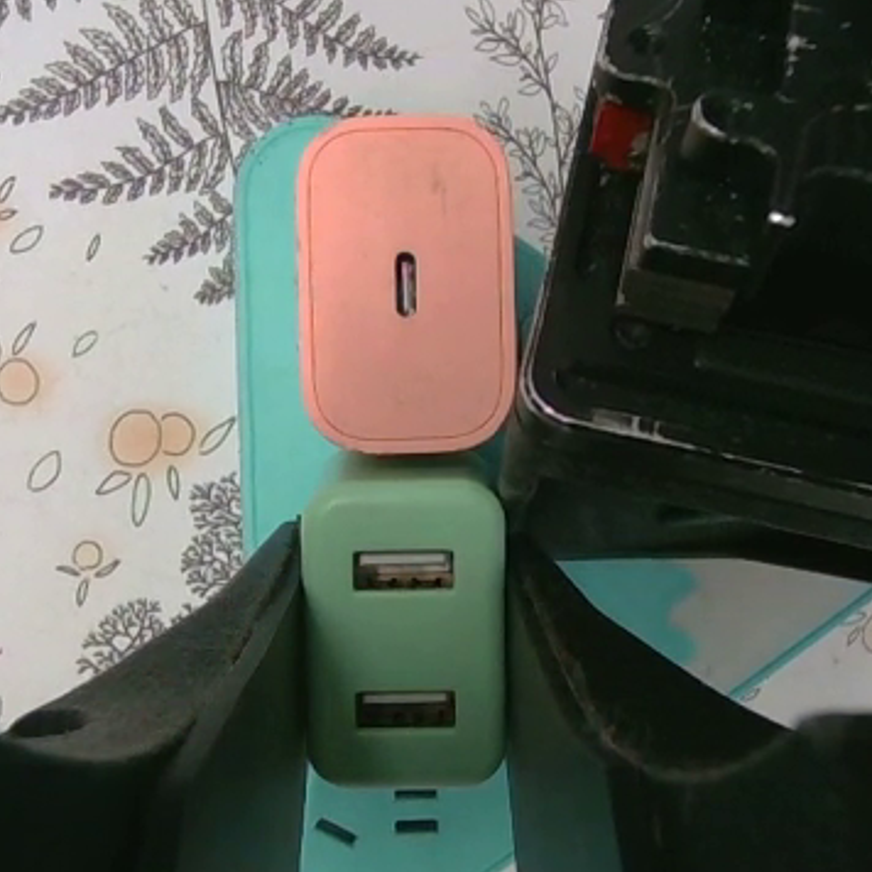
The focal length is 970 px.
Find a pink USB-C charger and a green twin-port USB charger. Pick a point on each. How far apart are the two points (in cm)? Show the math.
Pink USB-C charger: pixel (407, 285), depth ≈ 12.0 cm
Green twin-port USB charger: pixel (405, 640), depth ≈ 11.9 cm
Difference across the image ≈ 4.4 cm
Depth difference = 12.0 - 11.9 = 0.1 cm
Total distance = √(difference across the image² + depth difference²) = √(4.4² + 0.1²) = 4.4 cm
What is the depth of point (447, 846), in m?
0.170
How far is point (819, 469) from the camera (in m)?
0.083
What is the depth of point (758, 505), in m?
0.090
